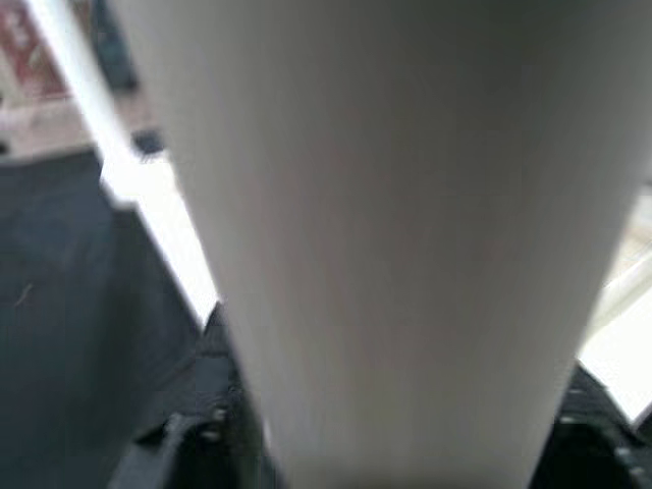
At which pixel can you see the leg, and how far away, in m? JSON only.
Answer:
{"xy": [387, 204], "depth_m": 0.043}

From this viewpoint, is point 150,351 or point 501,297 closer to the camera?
point 501,297

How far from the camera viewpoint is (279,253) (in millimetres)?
49

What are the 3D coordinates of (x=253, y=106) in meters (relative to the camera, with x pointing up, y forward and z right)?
(0.014, 0.043, -0.008)

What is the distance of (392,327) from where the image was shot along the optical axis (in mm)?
50

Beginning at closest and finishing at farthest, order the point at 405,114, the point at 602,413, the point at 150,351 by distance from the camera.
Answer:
the point at 405,114, the point at 602,413, the point at 150,351

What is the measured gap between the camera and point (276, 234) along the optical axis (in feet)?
0.157

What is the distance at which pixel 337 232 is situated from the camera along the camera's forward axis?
0.045 meters

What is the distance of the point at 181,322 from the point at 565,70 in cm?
30.7

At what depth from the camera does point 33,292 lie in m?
0.361

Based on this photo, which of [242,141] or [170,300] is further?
[170,300]

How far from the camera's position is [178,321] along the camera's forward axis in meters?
0.306

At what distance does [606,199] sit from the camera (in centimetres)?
4.4

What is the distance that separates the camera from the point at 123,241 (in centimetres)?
40.8

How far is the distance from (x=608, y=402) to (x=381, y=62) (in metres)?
0.062

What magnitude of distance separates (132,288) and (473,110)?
358 millimetres

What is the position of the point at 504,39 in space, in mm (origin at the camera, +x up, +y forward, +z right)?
(19, 38, 16)

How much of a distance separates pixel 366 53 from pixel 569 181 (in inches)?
0.97
